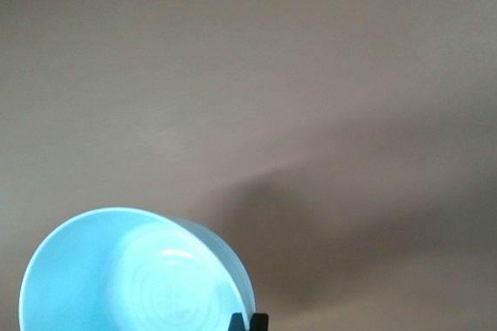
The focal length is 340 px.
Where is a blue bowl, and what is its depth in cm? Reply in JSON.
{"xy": [127, 286], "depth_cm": 20.2}
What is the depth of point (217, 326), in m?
0.200
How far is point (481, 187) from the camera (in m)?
0.239
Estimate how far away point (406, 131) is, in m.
0.237
